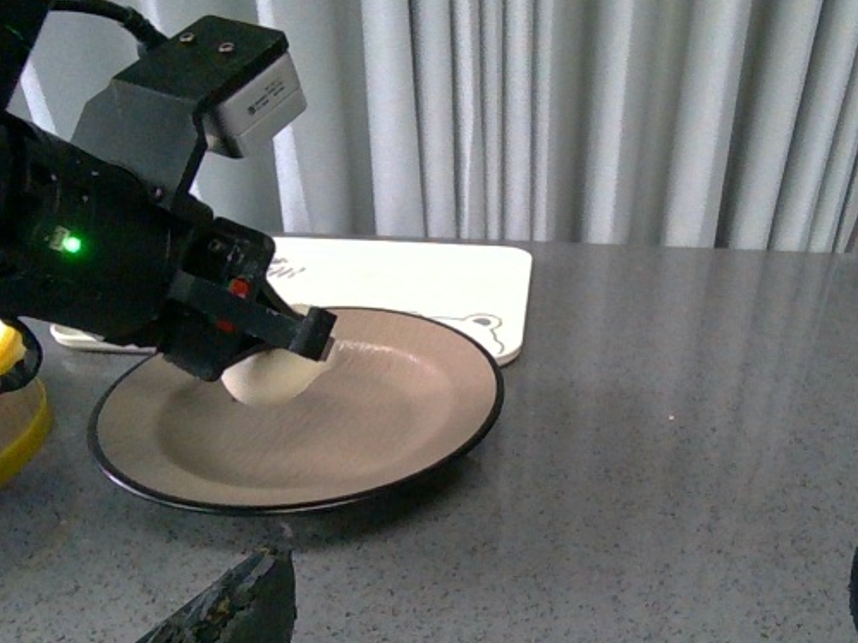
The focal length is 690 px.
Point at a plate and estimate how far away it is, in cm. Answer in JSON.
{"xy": [408, 396], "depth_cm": 42.9}
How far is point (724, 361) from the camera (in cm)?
53.9
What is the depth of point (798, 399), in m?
0.487
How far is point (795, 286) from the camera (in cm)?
68.9
